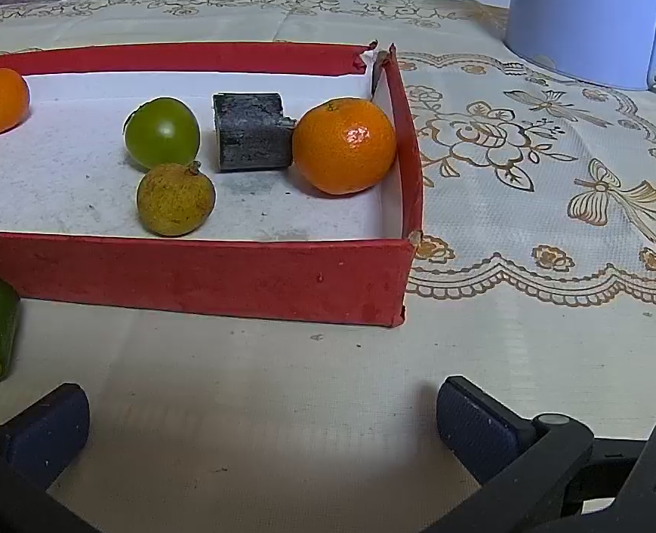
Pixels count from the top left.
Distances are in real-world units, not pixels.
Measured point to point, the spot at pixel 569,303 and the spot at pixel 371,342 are 0.08 metres apart.
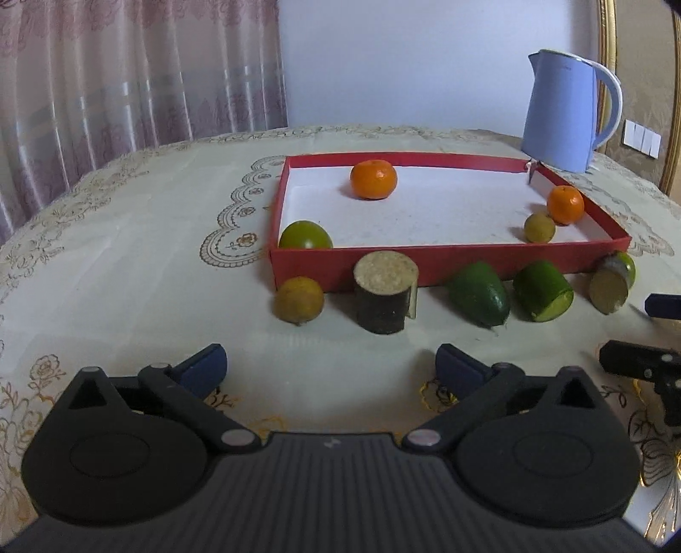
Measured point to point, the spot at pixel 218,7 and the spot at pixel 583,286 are 1.29 metres apart.
